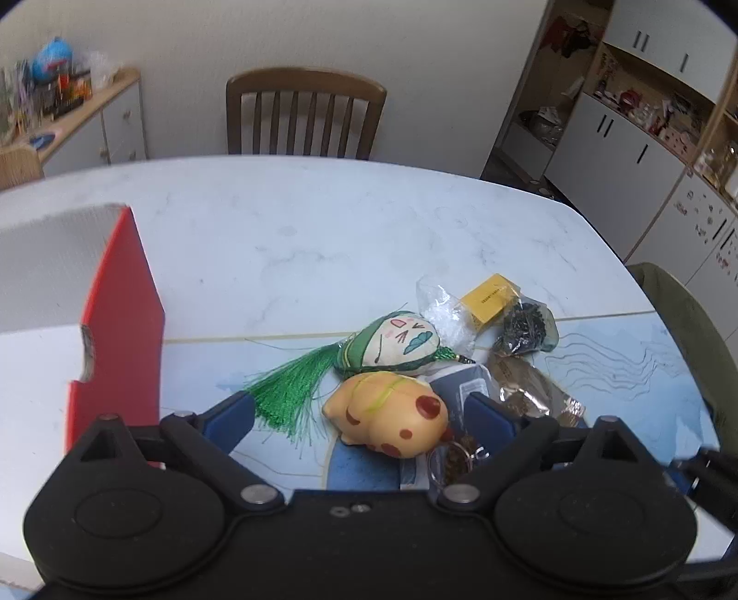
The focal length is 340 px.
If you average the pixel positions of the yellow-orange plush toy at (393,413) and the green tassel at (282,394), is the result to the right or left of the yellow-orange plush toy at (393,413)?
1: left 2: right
1
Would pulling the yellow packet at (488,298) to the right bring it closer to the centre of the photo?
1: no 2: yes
1
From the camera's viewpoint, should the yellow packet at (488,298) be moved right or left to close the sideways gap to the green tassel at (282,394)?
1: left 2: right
1
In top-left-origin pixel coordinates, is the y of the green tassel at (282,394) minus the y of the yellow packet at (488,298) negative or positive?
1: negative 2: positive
2
